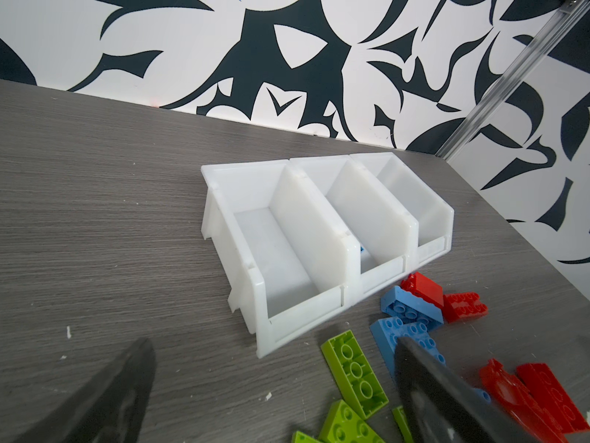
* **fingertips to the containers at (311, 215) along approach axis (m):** 0.203
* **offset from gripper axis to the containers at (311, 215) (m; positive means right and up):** (0.052, -0.049)
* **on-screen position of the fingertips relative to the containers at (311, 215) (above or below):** below
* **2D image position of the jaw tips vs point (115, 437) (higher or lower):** higher
